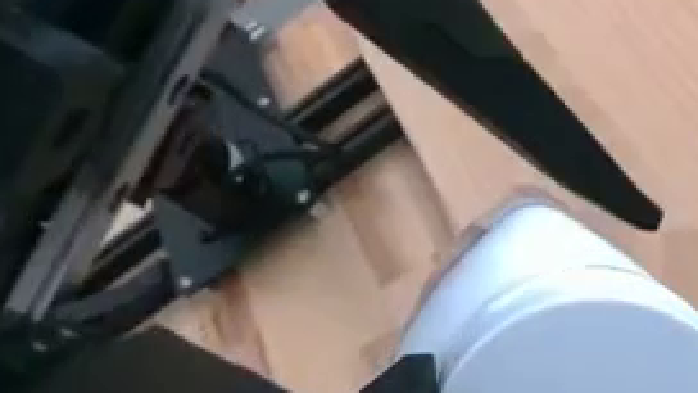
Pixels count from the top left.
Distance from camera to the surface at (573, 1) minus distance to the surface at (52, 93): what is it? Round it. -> 28 cm.
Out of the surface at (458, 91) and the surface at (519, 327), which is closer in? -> The surface at (519, 327).
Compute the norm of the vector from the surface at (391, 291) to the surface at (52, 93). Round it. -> 45 cm.
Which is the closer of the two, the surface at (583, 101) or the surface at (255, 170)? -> The surface at (583, 101).
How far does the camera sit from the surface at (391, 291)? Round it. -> 56 cm.
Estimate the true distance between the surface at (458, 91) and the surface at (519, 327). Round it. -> 5 cm.
